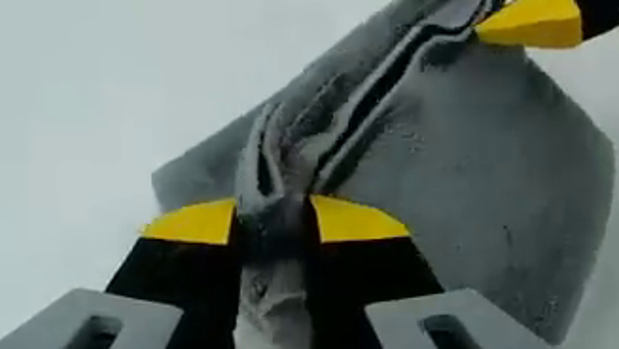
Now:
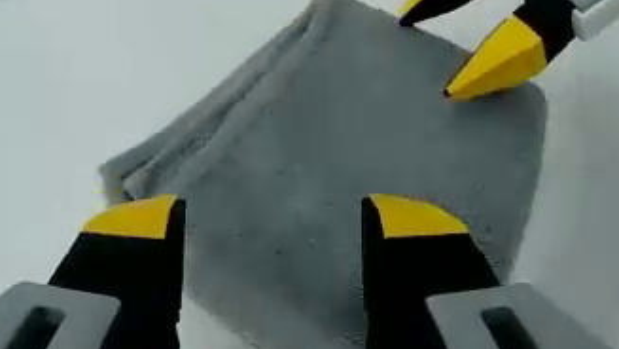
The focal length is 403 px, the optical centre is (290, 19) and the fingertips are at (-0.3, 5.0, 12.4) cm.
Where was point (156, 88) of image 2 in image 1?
[202, 52]
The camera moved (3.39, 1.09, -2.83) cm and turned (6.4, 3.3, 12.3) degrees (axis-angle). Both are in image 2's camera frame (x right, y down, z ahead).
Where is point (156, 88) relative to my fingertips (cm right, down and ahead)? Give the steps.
Match in image 1: (202, 52)
Lens distortion: too large to triangulate
Depth by eye ≈ 24.7 cm
Right of the camera ≈ -8.6 cm
Down from the camera ≈ 4.4 cm
From the fingertips = (right, down, depth) - fingertips = (-8.6, 4.4, 24.7) - (-0.3, 5.0, 12.4) = (-8.3, -0.6, 12.3) cm
Is that point where the fingertips would close? no
